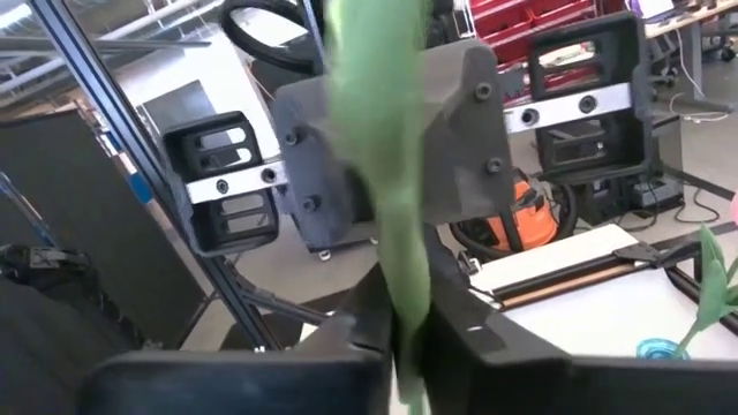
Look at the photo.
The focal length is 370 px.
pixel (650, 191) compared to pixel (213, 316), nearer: pixel (650, 191)
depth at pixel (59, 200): 2.12 m
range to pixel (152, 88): 4.50 m
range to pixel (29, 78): 3.91 m
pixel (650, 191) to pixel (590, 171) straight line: 2.36 m
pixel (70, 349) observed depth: 1.94 m
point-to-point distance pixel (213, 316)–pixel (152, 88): 3.18 m
